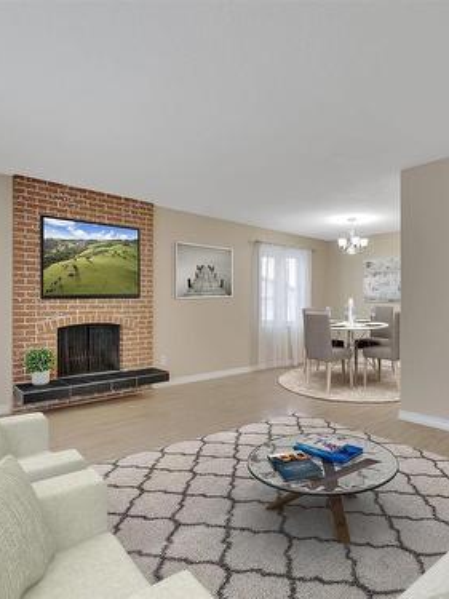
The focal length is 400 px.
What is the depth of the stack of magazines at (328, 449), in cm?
221.5
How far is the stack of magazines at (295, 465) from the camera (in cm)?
203.1
